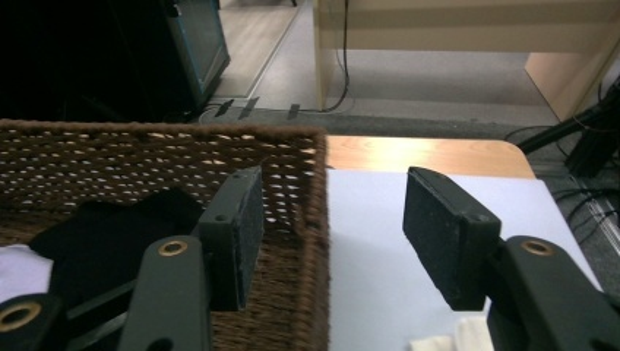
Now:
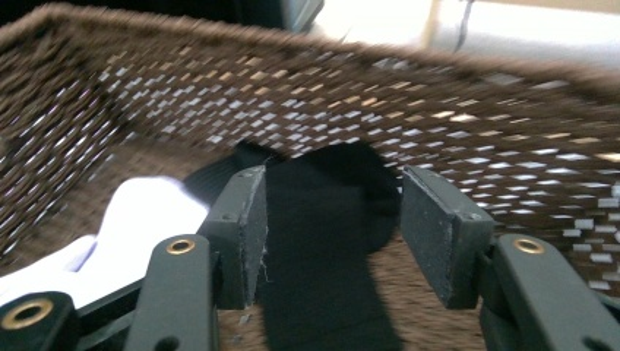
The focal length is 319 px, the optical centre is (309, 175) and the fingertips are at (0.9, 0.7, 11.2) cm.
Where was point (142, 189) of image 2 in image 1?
out of view
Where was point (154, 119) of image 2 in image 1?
[11, 195]
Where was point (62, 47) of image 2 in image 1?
out of view
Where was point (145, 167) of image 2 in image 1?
[3, 239]
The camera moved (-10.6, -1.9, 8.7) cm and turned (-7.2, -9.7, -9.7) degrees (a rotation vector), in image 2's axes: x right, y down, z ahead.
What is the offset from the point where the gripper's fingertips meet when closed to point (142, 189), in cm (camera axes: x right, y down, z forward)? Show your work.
Same point in image 1: out of view, so can't triangulate
Depth ≈ 23.7 cm
Right of the camera = (x - centre x) * depth / focal length = (142 - 309) * 23.7 / 319 = -12.4 cm
Down from the camera = (y - centre y) * depth / focal length = (189 - 175) * 23.7 / 319 = 1.0 cm
From the fingertips = (right, down, depth) - fingertips = (-12.4, 1.0, 23.7) - (0.9, 0.7, 11.2) = (-13.3, 0.3, 12.5) cm
If I closed now, would that point be between the fingertips? no
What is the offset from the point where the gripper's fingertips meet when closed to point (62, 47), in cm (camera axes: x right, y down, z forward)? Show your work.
Same point in image 1: out of view, so can't triangulate
Depth ≈ 23.4 cm
Right of the camera ≈ -18.3 cm
Down from the camera ≈ -9.5 cm
From the fingertips = (right, down, depth) - fingertips = (-18.3, -9.5, 23.4) - (0.9, 0.7, 11.2) = (-19.2, -10.2, 12.2) cm
If I closed now, would that point be between the fingertips? no
